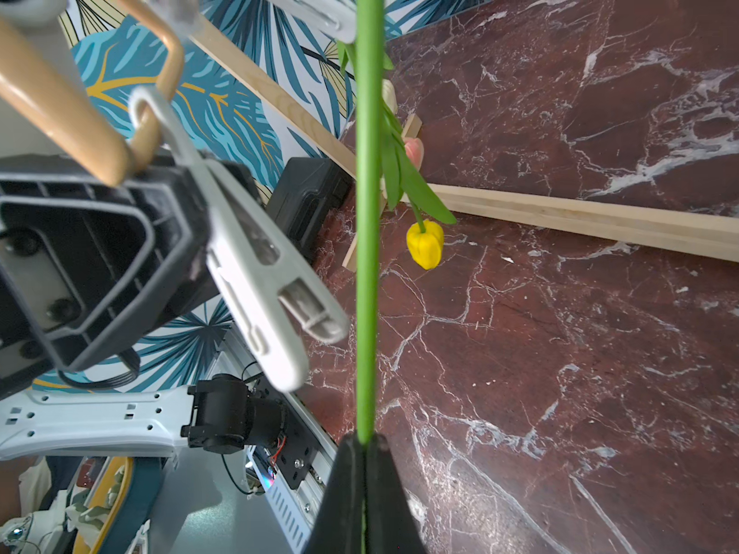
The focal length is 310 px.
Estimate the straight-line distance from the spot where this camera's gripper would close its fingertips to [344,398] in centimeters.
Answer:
37.4

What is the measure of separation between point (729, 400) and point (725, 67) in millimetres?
280

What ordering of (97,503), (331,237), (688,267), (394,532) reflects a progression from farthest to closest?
(97,503), (331,237), (688,267), (394,532)

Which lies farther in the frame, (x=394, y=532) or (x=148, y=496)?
(x=148, y=496)

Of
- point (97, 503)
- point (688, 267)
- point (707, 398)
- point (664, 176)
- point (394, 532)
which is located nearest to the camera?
point (394, 532)

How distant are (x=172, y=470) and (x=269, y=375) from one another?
31.53 inches

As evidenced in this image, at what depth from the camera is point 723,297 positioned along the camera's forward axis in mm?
248

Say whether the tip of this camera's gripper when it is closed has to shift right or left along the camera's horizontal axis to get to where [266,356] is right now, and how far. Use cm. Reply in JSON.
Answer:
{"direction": "left", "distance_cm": 2.4}

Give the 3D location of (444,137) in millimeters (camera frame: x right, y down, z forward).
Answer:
(119, -207, 497)

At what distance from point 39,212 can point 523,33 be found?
59.1 centimetres

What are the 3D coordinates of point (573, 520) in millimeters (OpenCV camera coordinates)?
(164, 183, 259)

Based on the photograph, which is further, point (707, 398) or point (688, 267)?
point (688, 267)

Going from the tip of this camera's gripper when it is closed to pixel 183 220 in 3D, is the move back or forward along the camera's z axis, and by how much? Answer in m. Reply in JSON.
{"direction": "back", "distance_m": 0.024}

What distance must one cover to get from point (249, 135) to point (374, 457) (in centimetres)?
71.1

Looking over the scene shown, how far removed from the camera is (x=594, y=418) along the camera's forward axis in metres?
0.272

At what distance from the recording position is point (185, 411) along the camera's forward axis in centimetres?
39.2

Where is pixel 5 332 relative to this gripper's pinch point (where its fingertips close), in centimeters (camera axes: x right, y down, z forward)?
(-12.0, -3.2, 0.5)

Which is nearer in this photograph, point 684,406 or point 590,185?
point 684,406

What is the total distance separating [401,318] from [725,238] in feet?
0.998

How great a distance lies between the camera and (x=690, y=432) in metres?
0.236

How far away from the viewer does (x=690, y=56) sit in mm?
317

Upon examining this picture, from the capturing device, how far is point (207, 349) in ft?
2.385

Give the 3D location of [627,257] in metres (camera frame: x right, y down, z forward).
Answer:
(0.238, -0.017, 0.295)

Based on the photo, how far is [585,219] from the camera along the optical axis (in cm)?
29.3

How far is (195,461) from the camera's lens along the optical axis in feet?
2.053

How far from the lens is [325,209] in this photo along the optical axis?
23.16 inches

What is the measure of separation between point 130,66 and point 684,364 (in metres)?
0.800
